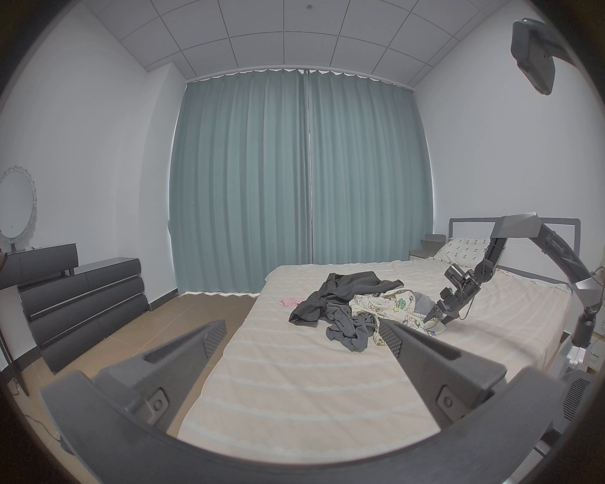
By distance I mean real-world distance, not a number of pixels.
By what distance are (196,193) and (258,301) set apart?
1557mm

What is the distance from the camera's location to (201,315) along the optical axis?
52.35 inches

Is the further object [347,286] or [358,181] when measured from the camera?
[358,181]

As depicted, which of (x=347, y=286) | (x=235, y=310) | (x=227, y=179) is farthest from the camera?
(x=227, y=179)

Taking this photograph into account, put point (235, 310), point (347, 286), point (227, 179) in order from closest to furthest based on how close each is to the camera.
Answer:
point (347, 286)
point (235, 310)
point (227, 179)

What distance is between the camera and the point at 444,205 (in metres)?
1.586

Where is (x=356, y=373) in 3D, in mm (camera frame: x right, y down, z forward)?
(135, 326, 321)

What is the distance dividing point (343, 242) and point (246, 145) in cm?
155.2

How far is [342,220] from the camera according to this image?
5.811 feet

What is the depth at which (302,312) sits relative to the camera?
0.573 metres

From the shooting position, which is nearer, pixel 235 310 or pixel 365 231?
pixel 235 310

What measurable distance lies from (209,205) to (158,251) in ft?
2.568

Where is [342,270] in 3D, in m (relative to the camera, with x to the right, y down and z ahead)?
(0.335, 0.237, 1.298)

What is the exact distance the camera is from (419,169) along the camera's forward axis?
174.5cm

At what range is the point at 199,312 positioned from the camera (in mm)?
1388

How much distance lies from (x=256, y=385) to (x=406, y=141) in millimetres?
2624

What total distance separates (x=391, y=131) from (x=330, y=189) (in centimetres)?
119.0

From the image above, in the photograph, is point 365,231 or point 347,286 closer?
point 347,286

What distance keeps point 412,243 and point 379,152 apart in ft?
4.021

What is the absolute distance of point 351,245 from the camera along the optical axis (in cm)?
180.7

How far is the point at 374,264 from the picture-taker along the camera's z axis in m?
1.445

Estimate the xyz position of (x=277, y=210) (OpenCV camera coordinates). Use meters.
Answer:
(-0.252, -0.330, 1.719)

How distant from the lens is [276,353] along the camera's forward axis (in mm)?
416
